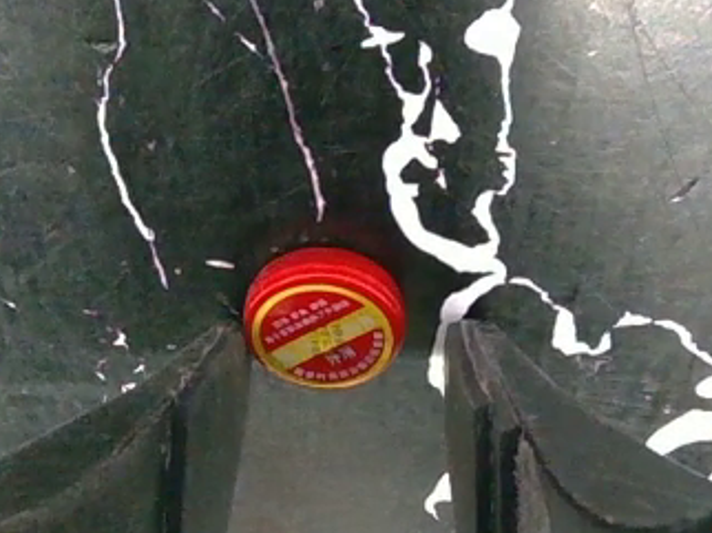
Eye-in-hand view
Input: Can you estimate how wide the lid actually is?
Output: 2.6 centimetres.
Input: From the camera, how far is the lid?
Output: 13.7 centimetres.
